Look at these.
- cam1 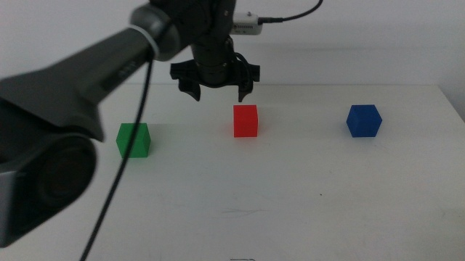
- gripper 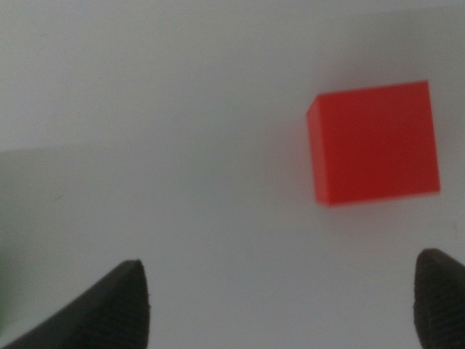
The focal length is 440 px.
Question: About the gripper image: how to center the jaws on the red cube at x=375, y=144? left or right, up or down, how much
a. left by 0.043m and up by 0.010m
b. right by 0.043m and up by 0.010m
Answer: b. right by 0.043m and up by 0.010m

